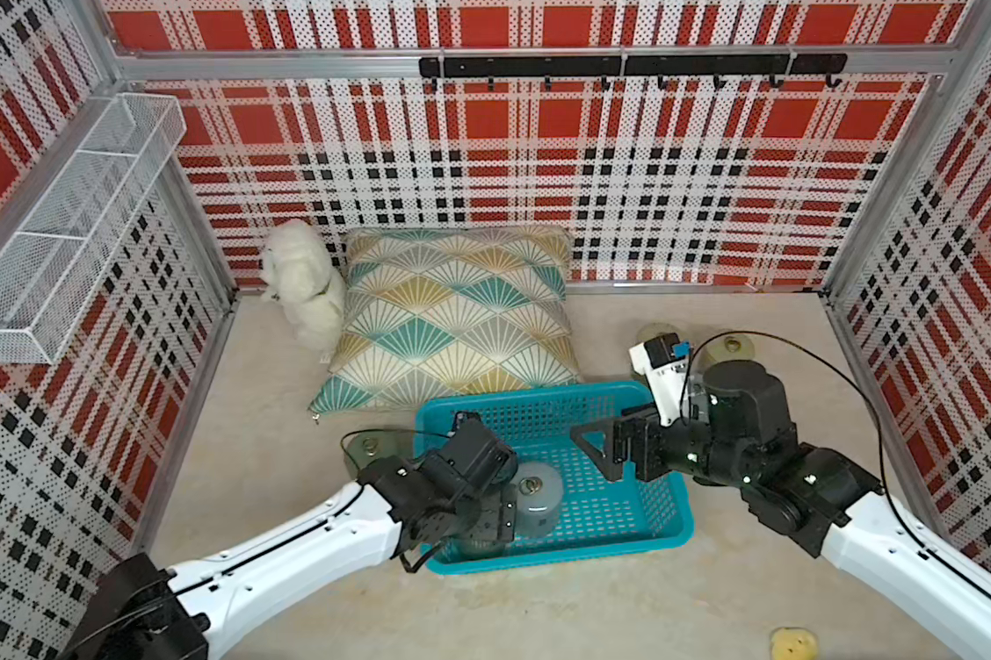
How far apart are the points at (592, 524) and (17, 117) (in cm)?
89.4
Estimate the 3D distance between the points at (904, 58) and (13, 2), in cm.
114.2
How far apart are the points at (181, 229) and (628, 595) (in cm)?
93.8
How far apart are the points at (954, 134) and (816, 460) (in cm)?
70.0
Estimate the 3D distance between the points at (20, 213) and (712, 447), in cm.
79.3
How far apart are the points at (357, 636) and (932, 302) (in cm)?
99.2
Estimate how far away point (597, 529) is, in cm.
93.3
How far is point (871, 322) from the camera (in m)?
1.175
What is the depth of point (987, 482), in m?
0.898
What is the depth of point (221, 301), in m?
1.248
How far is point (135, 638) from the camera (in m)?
0.468
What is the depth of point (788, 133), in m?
1.051
